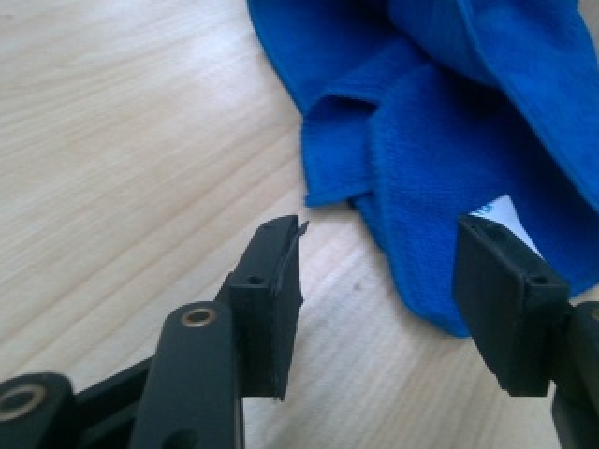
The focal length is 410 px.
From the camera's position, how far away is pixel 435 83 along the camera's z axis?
0.551 ft

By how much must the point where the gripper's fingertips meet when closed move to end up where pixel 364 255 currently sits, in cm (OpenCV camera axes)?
(0.3, 0.3, 3.1)

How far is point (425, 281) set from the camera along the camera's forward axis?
0.133 meters

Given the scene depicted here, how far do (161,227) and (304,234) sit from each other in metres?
0.051

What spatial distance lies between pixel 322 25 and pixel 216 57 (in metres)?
0.056

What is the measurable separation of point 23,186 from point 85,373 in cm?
7.9

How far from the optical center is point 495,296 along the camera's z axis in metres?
0.078

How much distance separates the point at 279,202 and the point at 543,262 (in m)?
0.099

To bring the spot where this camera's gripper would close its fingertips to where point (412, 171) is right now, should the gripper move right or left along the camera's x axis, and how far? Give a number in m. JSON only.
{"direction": "right", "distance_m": 0.024}

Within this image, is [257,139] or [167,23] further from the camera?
[167,23]

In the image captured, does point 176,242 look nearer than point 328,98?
Yes

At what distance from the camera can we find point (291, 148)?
0.554 ft

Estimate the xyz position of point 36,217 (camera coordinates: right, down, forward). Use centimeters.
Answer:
(-9.3, -0.2, 15.2)

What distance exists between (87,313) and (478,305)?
4.59 inches

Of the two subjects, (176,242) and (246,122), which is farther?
(246,122)

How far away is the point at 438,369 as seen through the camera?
0.122m

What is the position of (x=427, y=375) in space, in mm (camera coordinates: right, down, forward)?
(39, 46, 121)

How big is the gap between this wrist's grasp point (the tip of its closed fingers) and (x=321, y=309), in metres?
0.032

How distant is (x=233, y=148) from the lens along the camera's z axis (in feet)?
0.554

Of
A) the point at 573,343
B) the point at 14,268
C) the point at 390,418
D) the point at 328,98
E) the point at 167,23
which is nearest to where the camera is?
the point at 573,343

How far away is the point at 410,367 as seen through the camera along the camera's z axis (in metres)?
0.123

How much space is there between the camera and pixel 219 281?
13.8 cm

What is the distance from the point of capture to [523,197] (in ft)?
0.493

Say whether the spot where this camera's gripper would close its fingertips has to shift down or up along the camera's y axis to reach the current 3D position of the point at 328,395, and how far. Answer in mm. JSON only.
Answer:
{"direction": "down", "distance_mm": 43}

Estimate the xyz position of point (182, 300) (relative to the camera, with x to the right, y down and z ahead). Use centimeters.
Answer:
(-3.8, 2.5, 13.5)

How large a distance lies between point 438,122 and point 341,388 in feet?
0.362

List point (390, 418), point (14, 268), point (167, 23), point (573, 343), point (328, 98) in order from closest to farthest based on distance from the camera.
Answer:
point (573, 343), point (390, 418), point (14, 268), point (328, 98), point (167, 23)
